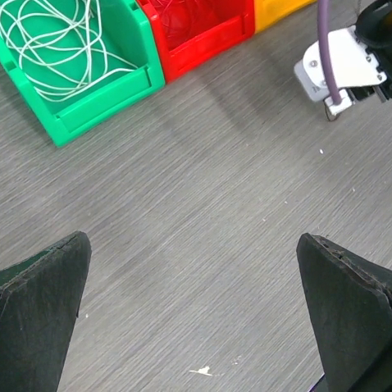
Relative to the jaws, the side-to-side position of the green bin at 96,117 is 96 millimeters left.
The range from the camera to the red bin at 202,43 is 353 millimeters.
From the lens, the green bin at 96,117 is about 323 millimeters away.
